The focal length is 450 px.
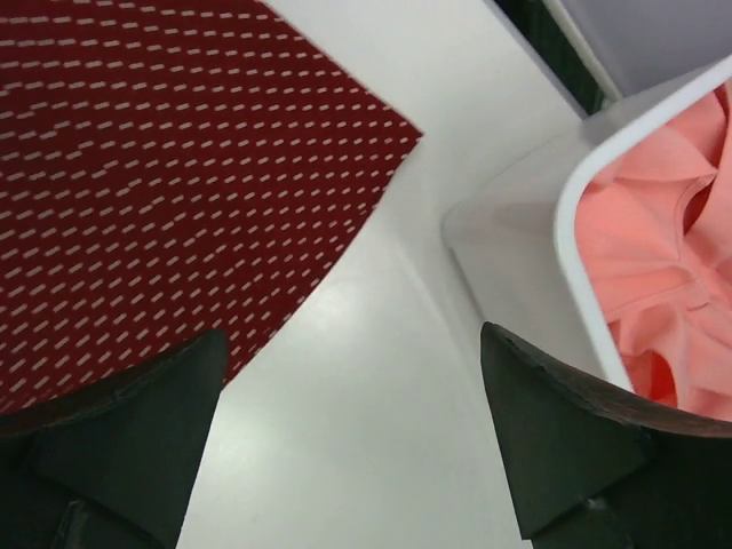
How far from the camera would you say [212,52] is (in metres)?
0.311

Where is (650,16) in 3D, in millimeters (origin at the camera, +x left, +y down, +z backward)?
(-238, -221, -377)

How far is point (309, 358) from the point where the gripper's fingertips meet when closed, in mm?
216

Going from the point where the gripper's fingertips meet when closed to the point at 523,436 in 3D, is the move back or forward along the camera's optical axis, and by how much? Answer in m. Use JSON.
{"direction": "back", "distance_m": 0.040}

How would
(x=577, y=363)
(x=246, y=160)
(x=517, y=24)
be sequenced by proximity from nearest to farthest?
(x=577, y=363) → (x=246, y=160) → (x=517, y=24)

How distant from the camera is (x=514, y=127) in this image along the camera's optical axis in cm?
39.9

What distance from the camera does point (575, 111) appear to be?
1.373 feet

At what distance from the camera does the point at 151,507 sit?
0.318 feet

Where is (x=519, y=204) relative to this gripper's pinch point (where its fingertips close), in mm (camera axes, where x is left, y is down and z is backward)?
(-97, -64, -124)

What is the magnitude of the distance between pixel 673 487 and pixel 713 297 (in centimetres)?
40.1

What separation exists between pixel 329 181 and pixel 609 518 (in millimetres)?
304

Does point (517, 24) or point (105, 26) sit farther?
point (517, 24)

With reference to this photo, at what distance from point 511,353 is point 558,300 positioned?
157 mm

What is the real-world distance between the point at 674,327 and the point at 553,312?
0.133 m

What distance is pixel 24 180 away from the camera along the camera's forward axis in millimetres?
282

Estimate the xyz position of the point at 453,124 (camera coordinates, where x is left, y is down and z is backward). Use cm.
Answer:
(-7.2, -12.9, -37.9)

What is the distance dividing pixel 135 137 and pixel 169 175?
0.104ft

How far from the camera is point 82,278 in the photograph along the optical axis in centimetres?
29.7

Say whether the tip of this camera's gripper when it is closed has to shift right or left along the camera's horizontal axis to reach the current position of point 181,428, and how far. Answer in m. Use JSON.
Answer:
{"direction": "left", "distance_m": 0.041}

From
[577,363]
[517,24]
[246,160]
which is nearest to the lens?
[577,363]

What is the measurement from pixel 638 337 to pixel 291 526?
1.016 feet

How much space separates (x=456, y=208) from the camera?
37.0 cm

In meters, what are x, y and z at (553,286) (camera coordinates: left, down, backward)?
(-0.104, 0.005, -0.255)

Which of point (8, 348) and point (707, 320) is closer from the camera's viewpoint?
point (8, 348)

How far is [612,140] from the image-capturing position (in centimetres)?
25.4

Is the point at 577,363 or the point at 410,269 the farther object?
the point at 410,269

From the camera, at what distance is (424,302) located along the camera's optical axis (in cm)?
38.4
